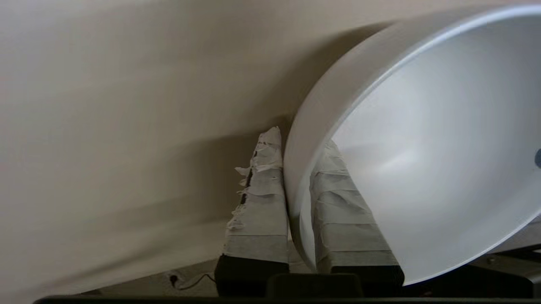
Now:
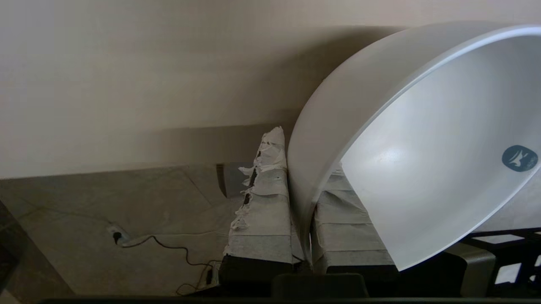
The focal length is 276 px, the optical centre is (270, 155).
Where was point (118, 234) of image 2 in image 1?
[174, 277]
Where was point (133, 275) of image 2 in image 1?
out of view
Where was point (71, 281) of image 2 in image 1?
out of view
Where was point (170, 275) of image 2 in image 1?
out of view
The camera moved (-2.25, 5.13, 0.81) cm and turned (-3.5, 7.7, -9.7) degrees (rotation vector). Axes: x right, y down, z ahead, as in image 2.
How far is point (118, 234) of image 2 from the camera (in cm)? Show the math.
In image 1: (174, 277)
Lens distortion: small
Corrected for the turn = (174, 277) rotated by (3.5, -7.7, 9.7) degrees = (114, 243)
Shift in y = 243 - 234 = 9 px, too small to triangulate
Depth by eye ≈ 154.7 cm
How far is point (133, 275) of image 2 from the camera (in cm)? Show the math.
In image 1: out of view, so can't triangulate
Depth by eye ≈ 181.3 cm
